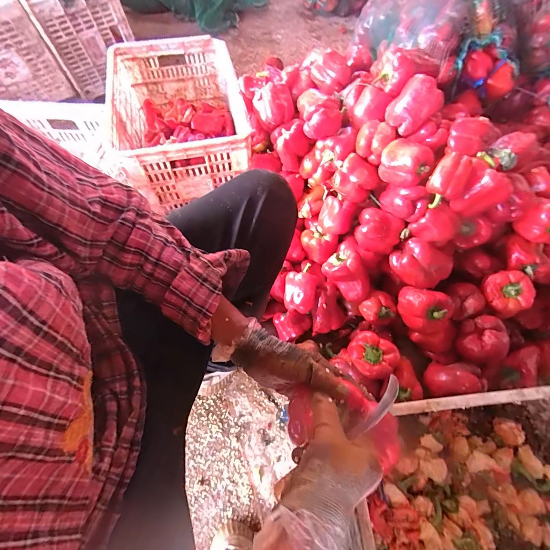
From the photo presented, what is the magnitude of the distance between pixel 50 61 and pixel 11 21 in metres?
0.135

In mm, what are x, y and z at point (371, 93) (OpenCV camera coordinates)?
(221, -418, 658)

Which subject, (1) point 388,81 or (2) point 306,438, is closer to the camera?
(2) point 306,438

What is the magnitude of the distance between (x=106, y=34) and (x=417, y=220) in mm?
1327

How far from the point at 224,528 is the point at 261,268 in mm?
550

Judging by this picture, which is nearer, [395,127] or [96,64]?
[395,127]

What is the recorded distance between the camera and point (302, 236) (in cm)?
75.2

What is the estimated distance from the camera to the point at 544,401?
0.626 meters

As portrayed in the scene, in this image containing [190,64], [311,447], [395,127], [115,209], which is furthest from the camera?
[190,64]

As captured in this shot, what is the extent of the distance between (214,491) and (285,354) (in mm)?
508

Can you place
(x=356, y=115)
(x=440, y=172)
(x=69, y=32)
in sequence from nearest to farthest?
1. (x=440, y=172)
2. (x=356, y=115)
3. (x=69, y=32)

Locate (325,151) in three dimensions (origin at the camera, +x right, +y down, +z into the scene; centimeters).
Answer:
(12.4, -30.3, 70.0)

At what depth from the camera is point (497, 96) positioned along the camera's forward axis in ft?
2.896

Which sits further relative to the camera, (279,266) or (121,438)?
(279,266)

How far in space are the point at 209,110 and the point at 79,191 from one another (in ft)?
2.952

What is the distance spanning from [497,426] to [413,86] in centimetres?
75.8

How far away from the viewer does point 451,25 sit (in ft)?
2.715

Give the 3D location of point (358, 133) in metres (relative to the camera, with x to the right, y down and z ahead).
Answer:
(0.196, -0.335, 0.676)

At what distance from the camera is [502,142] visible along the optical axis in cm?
64.4

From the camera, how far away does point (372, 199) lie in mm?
793

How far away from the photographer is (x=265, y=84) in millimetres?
791

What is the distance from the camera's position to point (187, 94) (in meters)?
1.020

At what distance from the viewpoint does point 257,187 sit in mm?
399
